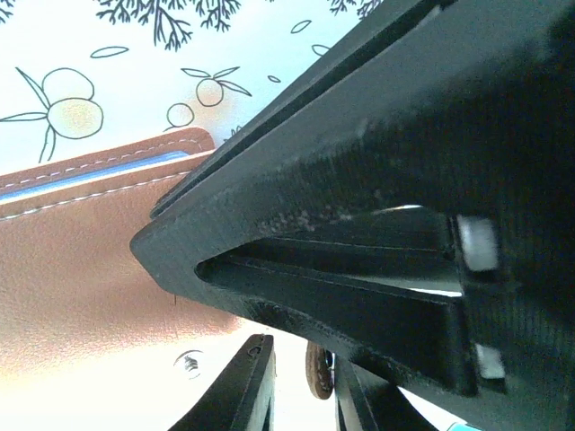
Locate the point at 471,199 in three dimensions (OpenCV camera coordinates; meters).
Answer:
(0.015, -0.001, 0.032)

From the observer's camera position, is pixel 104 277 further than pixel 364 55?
Yes

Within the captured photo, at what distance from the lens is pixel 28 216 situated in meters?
0.07

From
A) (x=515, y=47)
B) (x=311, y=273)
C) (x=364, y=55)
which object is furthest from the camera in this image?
(x=311, y=273)

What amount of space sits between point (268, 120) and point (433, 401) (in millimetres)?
53

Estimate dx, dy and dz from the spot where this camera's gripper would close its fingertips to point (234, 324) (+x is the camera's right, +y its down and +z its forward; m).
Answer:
(-0.019, -0.005, 0.010)

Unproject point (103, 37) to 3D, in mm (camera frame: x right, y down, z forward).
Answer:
(-39, -38, 83)

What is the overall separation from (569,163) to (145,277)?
0.08m

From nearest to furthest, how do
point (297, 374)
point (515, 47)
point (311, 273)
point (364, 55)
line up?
point (515, 47)
point (364, 55)
point (311, 273)
point (297, 374)

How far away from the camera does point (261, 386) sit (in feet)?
0.24

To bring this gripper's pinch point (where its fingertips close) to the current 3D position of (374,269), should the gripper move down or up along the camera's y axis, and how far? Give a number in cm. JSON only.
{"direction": "up", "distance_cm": 2.3}

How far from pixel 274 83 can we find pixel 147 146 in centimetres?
3.5

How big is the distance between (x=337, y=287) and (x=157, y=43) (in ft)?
0.22

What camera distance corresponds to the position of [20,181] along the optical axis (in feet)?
0.28

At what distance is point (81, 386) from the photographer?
9.2 centimetres

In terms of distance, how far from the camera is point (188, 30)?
0.09 metres

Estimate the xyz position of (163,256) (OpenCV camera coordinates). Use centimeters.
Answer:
(-2.4, 0.8, 7.6)

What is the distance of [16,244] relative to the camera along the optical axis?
7.6 cm

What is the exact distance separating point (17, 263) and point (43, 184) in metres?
0.02

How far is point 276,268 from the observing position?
79mm

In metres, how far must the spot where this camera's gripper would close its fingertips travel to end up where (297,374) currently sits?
0.05

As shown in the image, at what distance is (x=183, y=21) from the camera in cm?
8.7

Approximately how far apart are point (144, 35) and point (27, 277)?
0.185 feet

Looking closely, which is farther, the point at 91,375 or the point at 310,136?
the point at 91,375

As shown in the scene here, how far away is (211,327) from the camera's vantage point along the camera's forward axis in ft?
0.33

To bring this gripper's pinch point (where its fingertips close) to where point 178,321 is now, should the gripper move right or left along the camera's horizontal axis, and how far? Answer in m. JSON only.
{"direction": "left", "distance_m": 0.032}

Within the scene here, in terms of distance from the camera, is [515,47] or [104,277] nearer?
[515,47]
